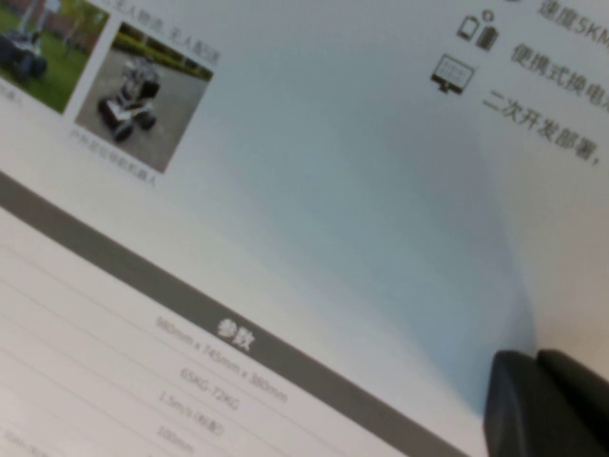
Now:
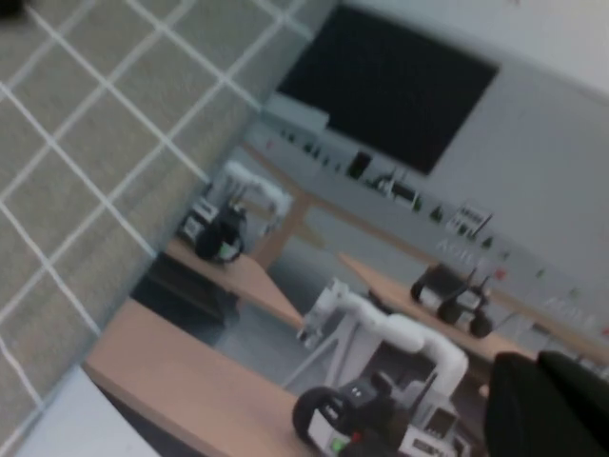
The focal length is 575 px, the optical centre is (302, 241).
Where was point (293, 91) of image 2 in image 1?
out of view
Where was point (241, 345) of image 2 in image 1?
out of view
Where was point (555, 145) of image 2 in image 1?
out of view
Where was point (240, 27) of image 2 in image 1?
out of view
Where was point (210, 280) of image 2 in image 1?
out of view
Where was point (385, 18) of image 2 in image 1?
out of view
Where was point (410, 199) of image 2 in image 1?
out of view
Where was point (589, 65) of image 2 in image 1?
out of view
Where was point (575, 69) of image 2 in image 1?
out of view
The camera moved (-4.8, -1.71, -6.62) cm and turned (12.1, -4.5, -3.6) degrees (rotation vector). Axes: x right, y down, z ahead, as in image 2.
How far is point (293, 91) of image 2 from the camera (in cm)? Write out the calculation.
In image 1: out of view, so can't triangulate
Depth ≈ 24.6 cm
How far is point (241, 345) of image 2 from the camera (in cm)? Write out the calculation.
In image 1: out of view, so can't triangulate
Depth ≈ 21.4 cm
